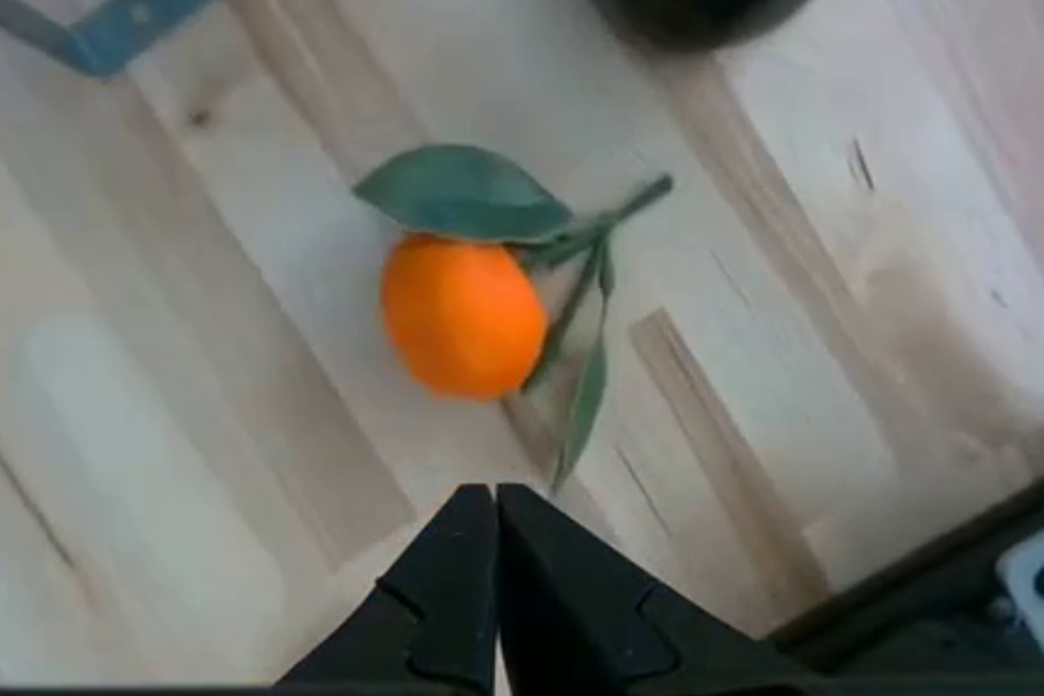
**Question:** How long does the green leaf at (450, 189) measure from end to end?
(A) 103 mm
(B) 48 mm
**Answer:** B

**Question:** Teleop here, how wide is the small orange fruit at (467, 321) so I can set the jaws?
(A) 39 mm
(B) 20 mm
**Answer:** A

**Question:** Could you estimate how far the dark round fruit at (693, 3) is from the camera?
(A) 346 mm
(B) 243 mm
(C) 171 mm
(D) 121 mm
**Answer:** C

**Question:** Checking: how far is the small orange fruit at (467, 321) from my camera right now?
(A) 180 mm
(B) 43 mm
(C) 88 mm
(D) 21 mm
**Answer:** A

